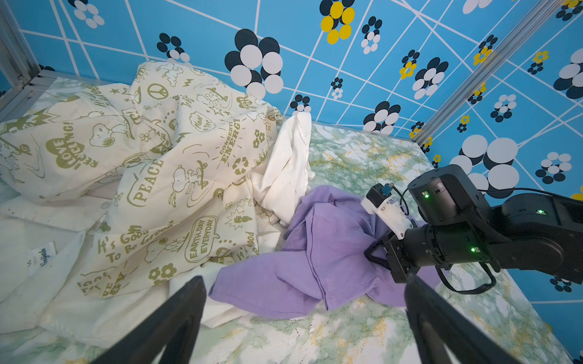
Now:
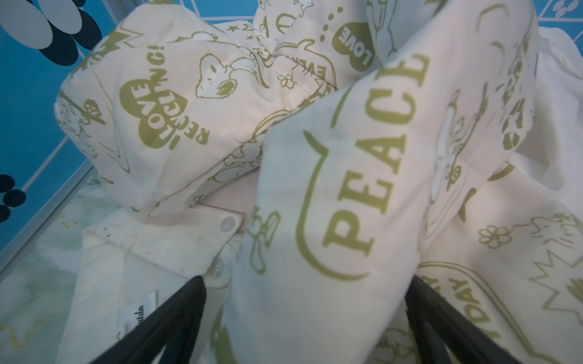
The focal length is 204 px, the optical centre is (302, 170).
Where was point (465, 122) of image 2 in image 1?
[193, 170]
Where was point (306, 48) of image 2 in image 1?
[157, 122]
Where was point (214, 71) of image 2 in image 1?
[101, 131]
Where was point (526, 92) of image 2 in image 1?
[244, 155]
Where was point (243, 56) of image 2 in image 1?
[119, 123]
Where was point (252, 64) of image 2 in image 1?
[125, 127]
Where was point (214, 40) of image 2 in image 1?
[102, 115]
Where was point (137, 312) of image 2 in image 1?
[40, 251]
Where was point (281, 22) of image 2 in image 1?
[151, 89]
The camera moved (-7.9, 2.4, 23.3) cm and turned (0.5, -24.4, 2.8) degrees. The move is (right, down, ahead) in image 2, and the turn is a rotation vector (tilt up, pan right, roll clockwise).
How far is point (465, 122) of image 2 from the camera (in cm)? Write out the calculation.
In image 1: (193, 170)
Lens distortion: small
Without the rotation = (193, 170) rotated by (-0.5, 24.4, -2.8) degrees = (289, 174)
Disparity in x = 289 − 465 = -176 px
Pixels from centre = 289 − 302 = -13 px
Depth = (focal length × move right − pixels from centre × move ahead) / disparity = (204 × (-7.9) − (-13) × 23.3) / (-176) = (-1611.6 − (-302.9)) / (-176) = -1308.7 / (-176) = 7.4 cm
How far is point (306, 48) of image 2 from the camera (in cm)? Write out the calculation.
In image 1: (157, 122)
Lens distortion: small, but non-square pixels can throw off triangulation
Depth ≈ 14.6 cm
